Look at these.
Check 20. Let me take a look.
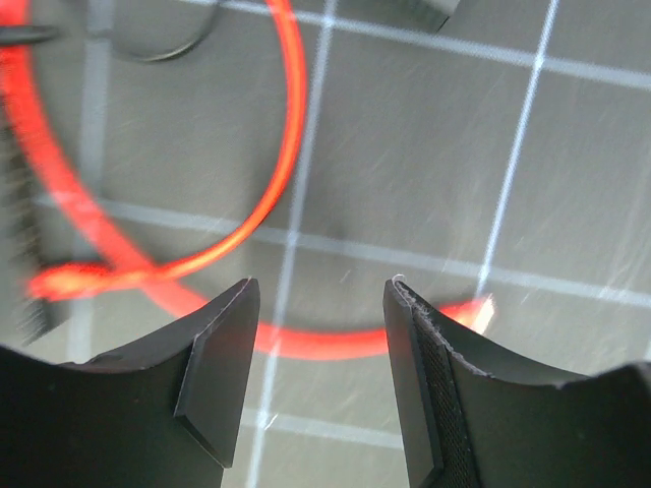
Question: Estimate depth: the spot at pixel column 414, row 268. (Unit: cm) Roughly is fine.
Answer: 21 centimetres

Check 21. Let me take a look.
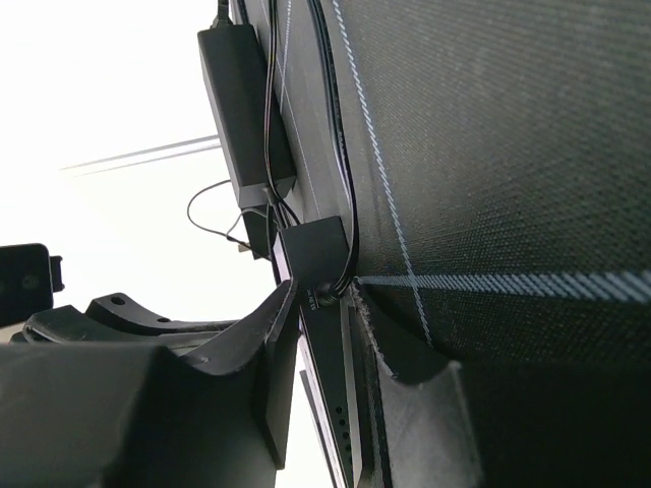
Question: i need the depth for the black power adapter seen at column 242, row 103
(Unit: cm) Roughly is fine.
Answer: 24 centimetres

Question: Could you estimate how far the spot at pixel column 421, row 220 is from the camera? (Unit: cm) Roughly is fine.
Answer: 8 centimetres

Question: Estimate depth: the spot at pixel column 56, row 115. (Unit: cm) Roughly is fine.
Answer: 70 centimetres

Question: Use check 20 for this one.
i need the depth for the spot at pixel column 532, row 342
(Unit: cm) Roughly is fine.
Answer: 22 centimetres

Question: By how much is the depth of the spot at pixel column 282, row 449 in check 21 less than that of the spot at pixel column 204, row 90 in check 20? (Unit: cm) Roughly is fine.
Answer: 10 centimetres

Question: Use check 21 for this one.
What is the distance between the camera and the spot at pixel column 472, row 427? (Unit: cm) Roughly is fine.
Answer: 3 centimetres

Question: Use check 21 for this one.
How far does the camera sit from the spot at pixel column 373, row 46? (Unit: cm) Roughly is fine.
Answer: 8 centimetres

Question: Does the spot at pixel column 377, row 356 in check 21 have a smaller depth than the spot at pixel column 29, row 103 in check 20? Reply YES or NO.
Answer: YES

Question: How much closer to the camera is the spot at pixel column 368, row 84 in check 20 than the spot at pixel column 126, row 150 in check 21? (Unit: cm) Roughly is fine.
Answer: 55 centimetres

